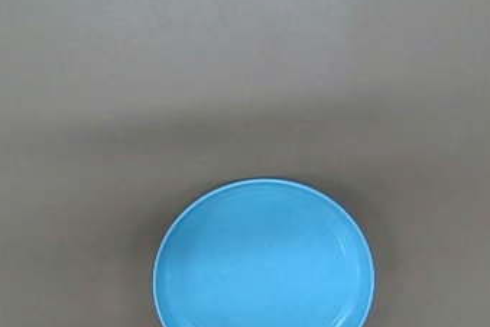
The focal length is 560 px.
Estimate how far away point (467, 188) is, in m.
0.507
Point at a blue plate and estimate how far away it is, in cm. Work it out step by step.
Pixel: (263, 274)
Edges: (153, 281), (373, 281)
Apparent size = 373 - 153 = 220 px
Physical size ≈ 19.7 cm
Depth = focal length · physical size / apparent size = 560 · 19.7 / 220 = 50.1 cm
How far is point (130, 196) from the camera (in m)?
0.504
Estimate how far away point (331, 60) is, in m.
0.478
